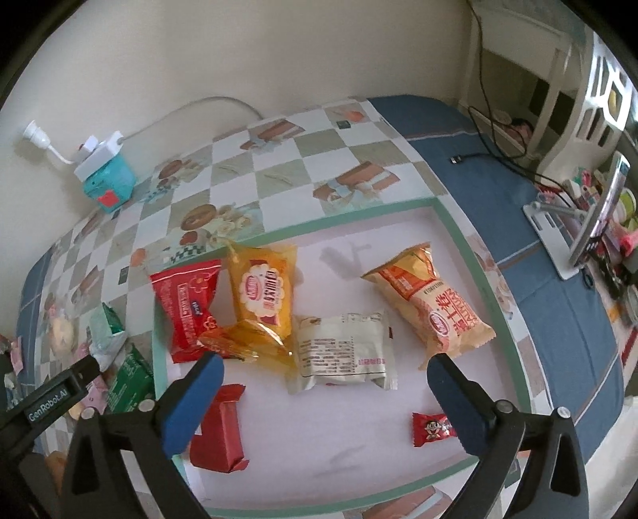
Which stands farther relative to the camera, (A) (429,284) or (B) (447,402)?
(A) (429,284)

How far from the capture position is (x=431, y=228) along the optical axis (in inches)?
9.16

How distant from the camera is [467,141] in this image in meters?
0.308

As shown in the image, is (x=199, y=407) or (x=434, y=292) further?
(x=434, y=292)

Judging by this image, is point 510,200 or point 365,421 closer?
point 365,421

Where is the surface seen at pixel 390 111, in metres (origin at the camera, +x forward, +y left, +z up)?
(0.353, -0.120, 0.306)

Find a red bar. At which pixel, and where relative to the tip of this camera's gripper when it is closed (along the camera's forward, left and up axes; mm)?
[217, 435], offset (16, 80, -79)

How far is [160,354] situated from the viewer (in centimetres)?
18.2

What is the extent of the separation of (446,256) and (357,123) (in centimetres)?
26.7

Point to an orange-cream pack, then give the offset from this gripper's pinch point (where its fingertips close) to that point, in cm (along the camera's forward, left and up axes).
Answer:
(431, 304), offset (3.1, -7.4, 2.1)

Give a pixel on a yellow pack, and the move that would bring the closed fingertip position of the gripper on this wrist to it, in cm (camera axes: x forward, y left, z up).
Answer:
(263, 296), offset (4.1, 4.3, 2.6)

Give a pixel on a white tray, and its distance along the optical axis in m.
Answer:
[471,256], 0.192 m

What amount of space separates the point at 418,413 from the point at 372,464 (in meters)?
0.055

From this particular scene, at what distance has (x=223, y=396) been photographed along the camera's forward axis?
0.166 metres

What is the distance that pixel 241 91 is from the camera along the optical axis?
31.3 centimetres

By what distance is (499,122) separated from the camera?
1.202ft

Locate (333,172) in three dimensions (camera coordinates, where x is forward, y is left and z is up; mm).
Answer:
(285, -13, 136)

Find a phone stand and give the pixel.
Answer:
(558, 224)

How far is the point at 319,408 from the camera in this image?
174mm

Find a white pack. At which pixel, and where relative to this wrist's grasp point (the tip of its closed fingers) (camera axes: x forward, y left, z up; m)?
(343, 351), offset (0.044, -0.013, -0.014)

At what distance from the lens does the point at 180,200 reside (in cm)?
29.9

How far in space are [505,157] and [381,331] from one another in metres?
0.379

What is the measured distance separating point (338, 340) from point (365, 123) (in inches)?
13.45
